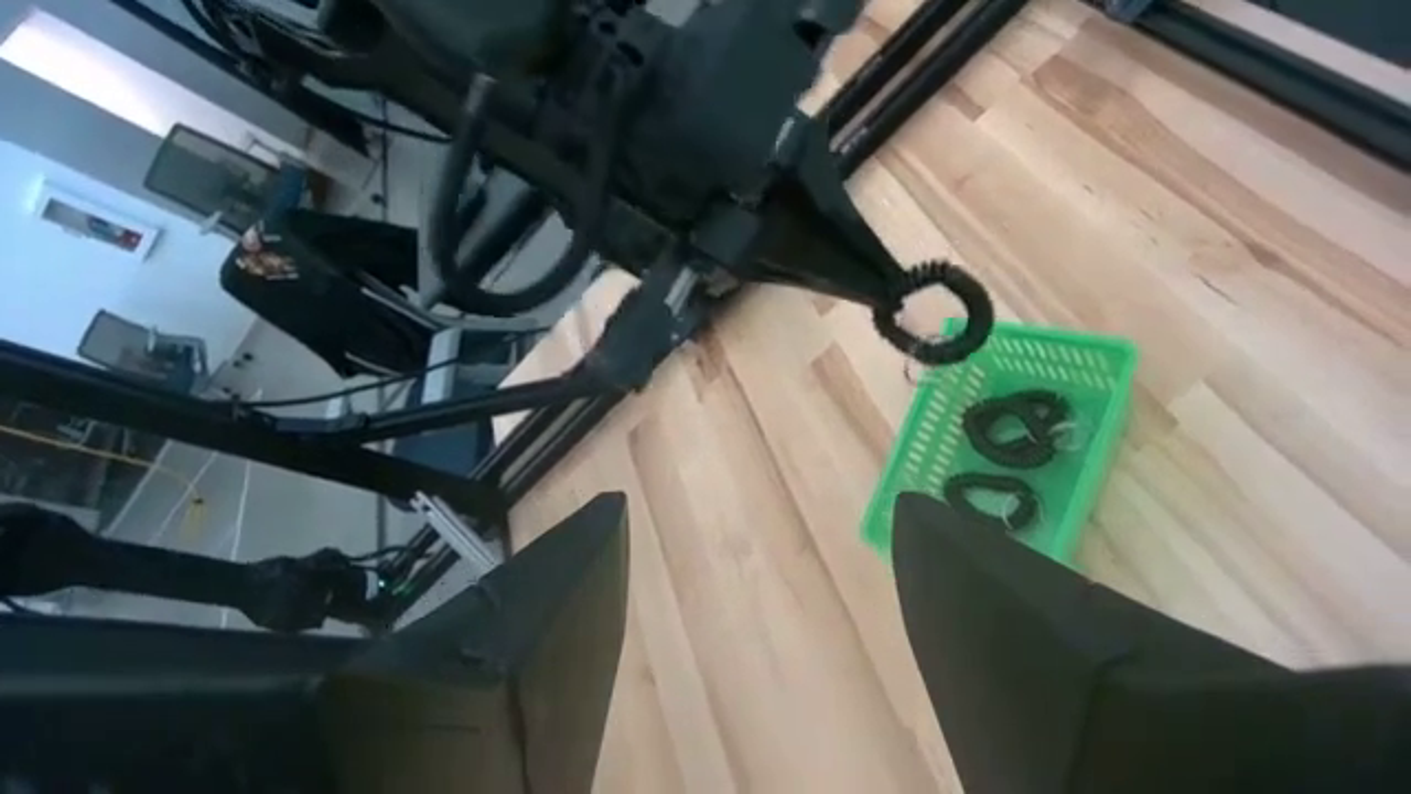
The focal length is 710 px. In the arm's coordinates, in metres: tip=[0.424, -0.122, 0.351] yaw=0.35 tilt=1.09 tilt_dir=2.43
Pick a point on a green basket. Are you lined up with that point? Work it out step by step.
Green basket: pixel (1081, 365)
Spot straight below the gripper: (1228, 718)
Error right in the image ≈ -0.007 m
Error up in the image ≈ 0.184 m
Image right, in the arm's axes = (cos(yaw), sin(yaw)) = (cos(0.35), sin(0.35)) = (0.939, 0.343)
Image up, in the arm's axes = (-sin(yaw), cos(yaw)) = (-0.343, 0.939)
Move = error right × image right + error up × image up = -0.007 × (0.939, 0.343) + 0.184 × (-0.343, 0.939) = (-0.070, 0.170) m
Target = tip + move = (0.424, -0.122) + (-0.070, 0.170) = (0.354, 0.048) m
Distance to move = √((-0.070)² + 0.170²) = 0.184 m
Lined up (within 0.02 m)? 0.184 ≥ 0.02, so no
